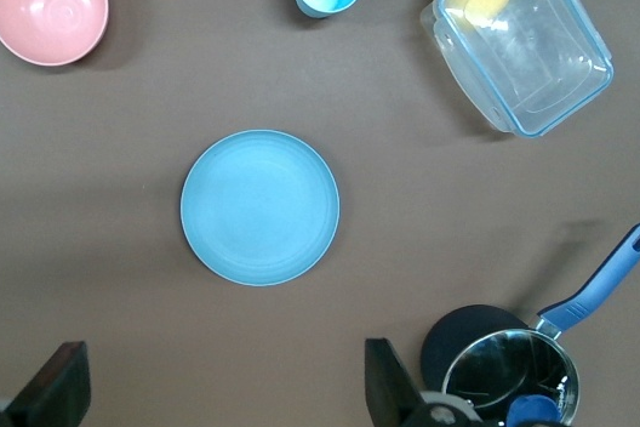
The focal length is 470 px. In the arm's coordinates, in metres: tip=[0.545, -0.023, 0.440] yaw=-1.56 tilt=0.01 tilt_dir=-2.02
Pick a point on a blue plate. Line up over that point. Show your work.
Blue plate: at (261, 203)
Going straight down, the gripper lands at: (245, 180)
Offset right in the picture ≈ 0.020 m
Offset up in the picture ≈ -0.030 m
Picture right, in the arm's axes = (cos(yaw), sin(yaw)) = (cos(-1.56), sin(-1.56)) = (0.011, -1.000)
Picture up, in the arm's axes = (-sin(yaw), cos(yaw)) = (1.000, 0.011)
Move = offset right × picture right + offset up × picture up = 0.020 × (0.011, -1.000) + (-0.030) × (1.000, 0.011) = (-0.030, -0.020) m
Goal = tip + move = (0.545, -0.023) + (-0.030, -0.020) = (0.515, -0.043) m
Distance to move = √((-0.030)² + (-0.020)²) = 0.036 m
Lined up before moving (within 0.02 m)? 0.036 ≥ 0.02, so no
